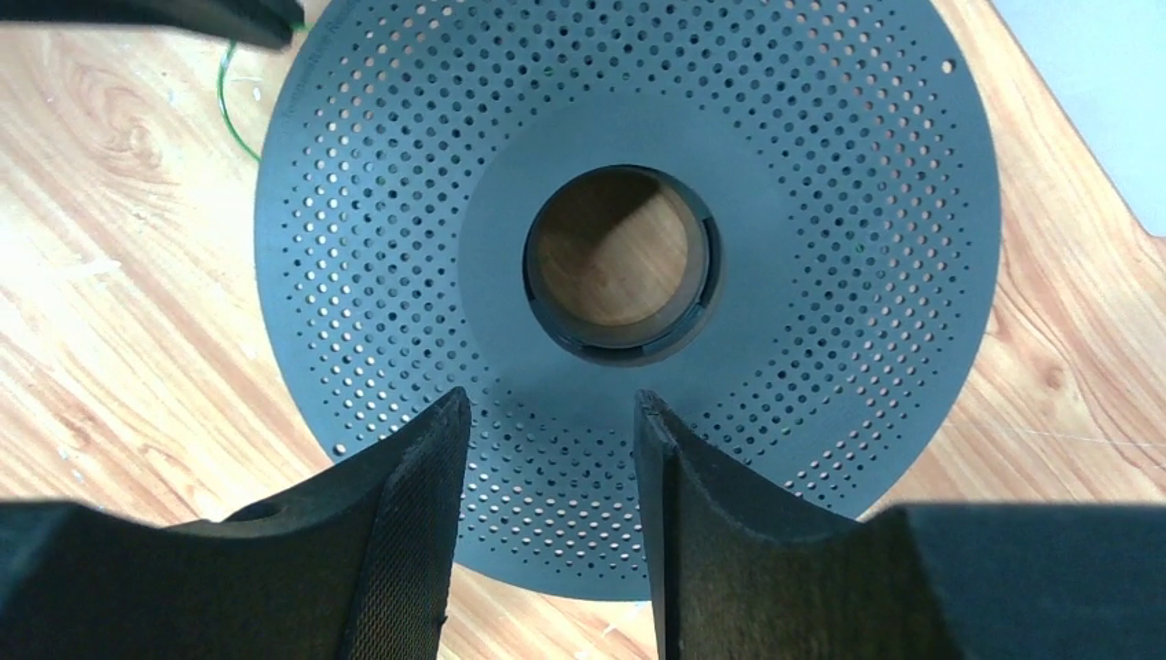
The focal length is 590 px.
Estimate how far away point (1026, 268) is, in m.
0.222
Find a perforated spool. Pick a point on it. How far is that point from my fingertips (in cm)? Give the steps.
Where the fingertips would meet: at (553, 404), depth ≈ 14.9 cm
Perforated spool: at (795, 103), depth ≈ 14.9 cm
Ahead = object depth − fingertip depth = 14.9 − 14.9 = 0.0 cm
Right of the fingertips ≈ 6.1 cm
Down from the fingertips ≈ -7.6 cm
Total distance = √(ahead² + right² + down²) = √(0.0² + 6.1² + (-7.6)²) = 9.7 cm
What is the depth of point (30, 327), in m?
0.232
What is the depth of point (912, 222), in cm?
15.5
